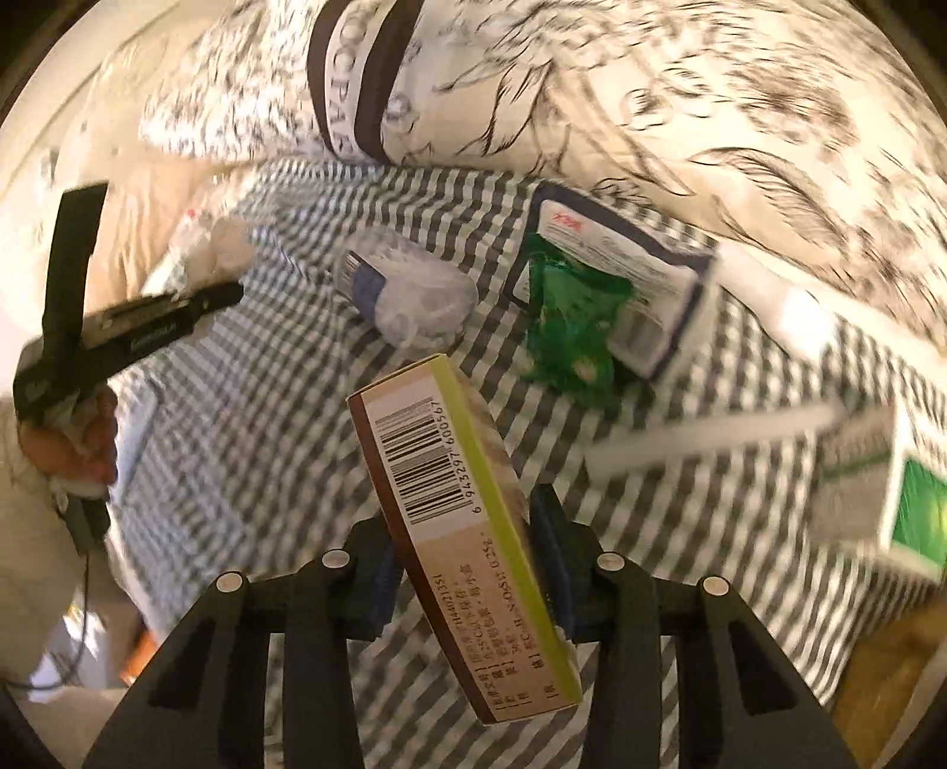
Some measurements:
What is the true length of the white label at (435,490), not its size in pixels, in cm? I'd put the white label at (435,490) at 4 centimetres.
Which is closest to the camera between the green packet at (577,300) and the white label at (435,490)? The white label, it seems.
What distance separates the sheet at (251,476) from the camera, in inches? It's 9 inches away.
